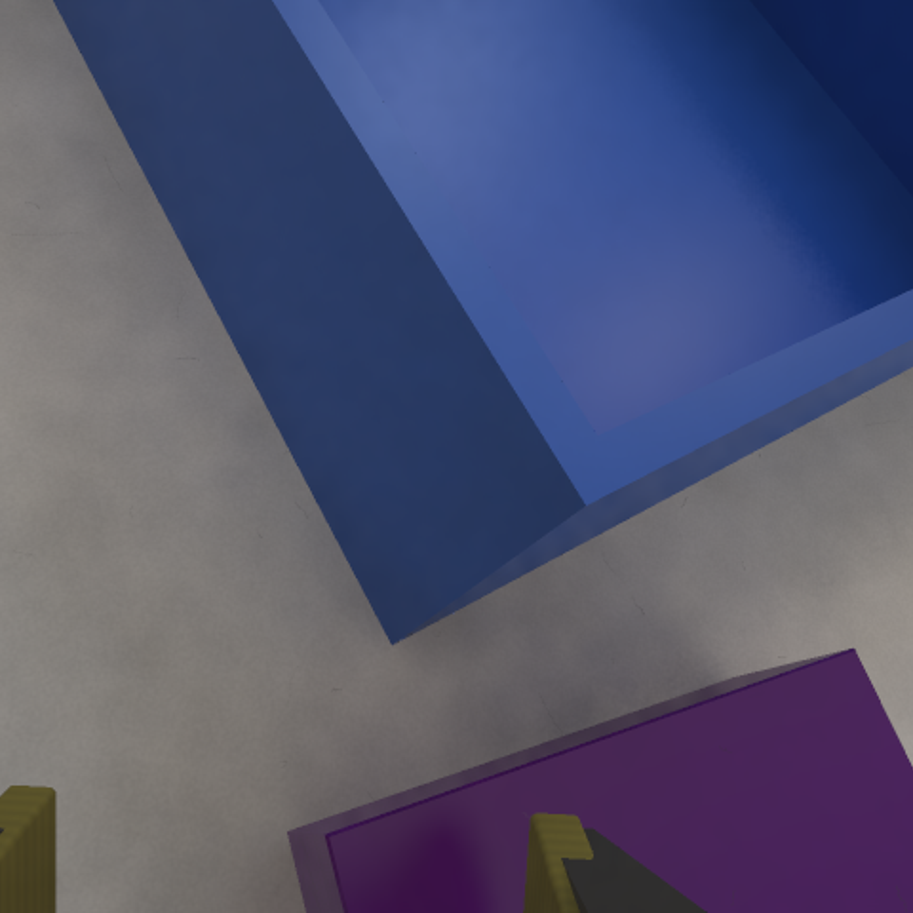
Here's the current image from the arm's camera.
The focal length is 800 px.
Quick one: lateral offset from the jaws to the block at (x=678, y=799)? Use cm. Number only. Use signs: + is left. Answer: -5.7
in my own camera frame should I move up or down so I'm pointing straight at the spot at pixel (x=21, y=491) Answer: up
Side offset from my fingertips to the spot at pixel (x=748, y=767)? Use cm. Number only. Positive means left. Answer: -7.1
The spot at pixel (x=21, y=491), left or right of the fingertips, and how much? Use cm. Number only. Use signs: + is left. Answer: +5.8
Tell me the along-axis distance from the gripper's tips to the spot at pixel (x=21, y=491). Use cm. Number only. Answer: 5.6
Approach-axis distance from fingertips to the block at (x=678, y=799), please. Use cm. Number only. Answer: 2.6
